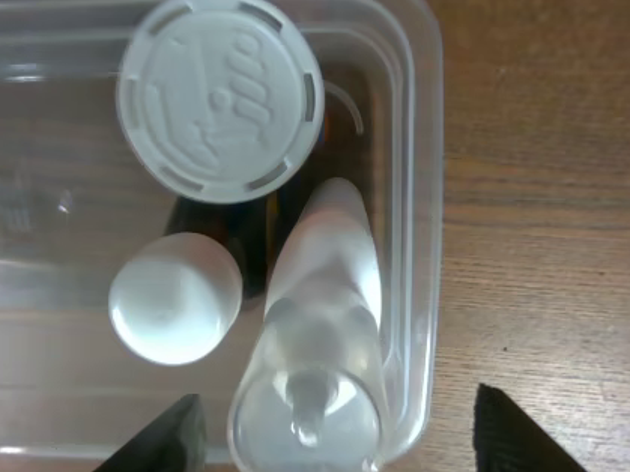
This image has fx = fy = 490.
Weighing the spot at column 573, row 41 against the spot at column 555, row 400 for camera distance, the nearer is the spot at column 573, row 41.
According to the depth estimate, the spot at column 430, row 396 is 24.5 centimetres from the camera.
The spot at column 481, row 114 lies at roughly 21.3 centimetres from the camera.
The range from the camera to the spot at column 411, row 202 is 22.4 centimetres.
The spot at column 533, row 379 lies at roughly 23.8 centimetres from the camera.
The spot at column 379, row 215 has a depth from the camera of 22.7 centimetres.
